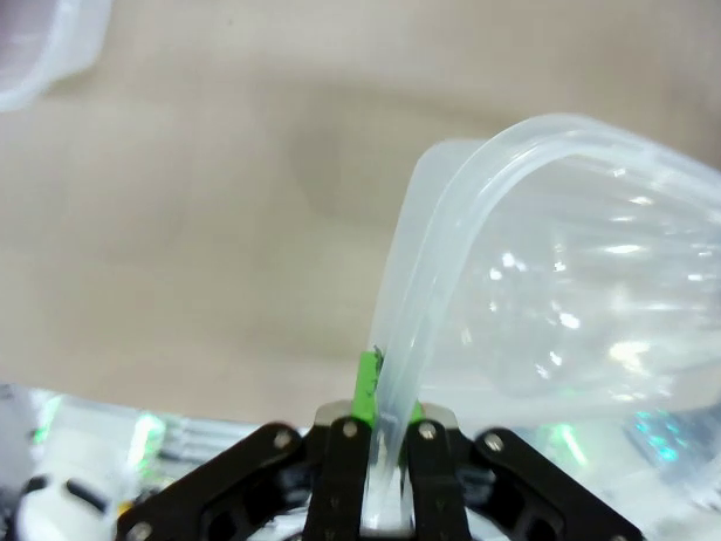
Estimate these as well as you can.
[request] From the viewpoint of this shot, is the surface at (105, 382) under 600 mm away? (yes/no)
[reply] Yes
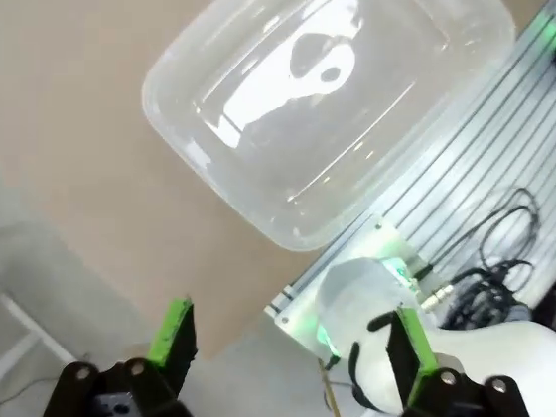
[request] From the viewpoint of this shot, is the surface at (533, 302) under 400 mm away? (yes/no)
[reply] No
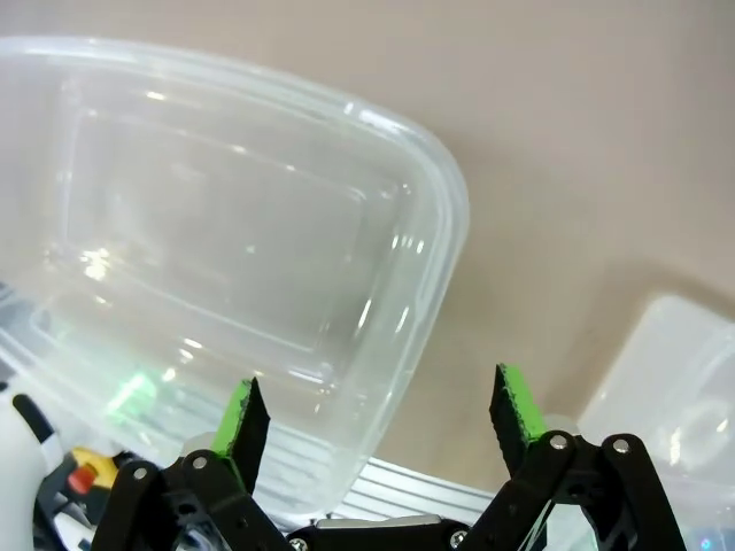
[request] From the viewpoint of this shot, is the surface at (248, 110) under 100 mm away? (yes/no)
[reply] No
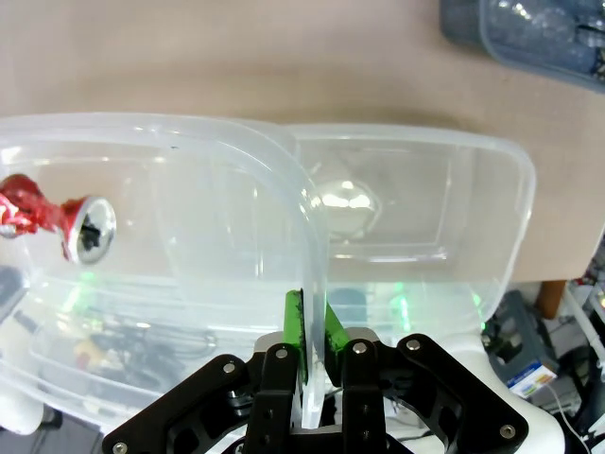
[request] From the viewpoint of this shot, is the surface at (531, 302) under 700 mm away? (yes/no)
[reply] No
